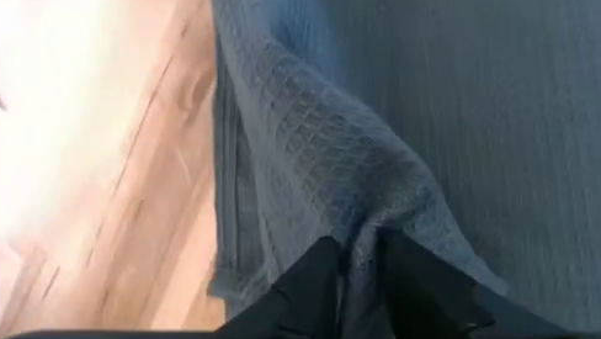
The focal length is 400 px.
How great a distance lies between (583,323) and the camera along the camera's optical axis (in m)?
0.122

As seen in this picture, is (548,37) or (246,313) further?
(548,37)

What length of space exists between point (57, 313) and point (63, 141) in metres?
0.108

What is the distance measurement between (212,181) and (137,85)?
78 millimetres

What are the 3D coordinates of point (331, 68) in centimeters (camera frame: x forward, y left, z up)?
(15.7, -1.2, 3.9)

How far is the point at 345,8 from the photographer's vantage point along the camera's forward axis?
161mm

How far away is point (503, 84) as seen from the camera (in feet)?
0.448

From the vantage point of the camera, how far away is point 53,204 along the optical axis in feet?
0.851

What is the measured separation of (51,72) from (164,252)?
0.151m

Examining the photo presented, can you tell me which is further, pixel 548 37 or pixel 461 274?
pixel 548 37

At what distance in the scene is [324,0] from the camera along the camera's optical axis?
162 mm

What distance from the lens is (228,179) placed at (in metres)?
0.192

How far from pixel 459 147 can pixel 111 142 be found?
0.636ft

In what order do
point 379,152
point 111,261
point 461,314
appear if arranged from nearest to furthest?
1. point 461,314
2. point 379,152
3. point 111,261

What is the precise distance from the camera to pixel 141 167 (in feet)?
0.740

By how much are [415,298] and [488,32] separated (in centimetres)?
10.8

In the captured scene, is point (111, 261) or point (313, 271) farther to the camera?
point (111, 261)

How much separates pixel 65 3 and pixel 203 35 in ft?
0.398

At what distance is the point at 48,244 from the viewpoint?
25.9 cm

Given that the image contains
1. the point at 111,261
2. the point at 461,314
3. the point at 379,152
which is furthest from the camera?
the point at 111,261

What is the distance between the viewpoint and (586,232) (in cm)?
12.3

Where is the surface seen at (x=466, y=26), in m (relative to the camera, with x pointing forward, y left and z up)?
(0.143, -0.060, 0.052)

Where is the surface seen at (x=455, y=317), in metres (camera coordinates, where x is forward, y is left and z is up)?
(0.060, -0.024, -0.023)
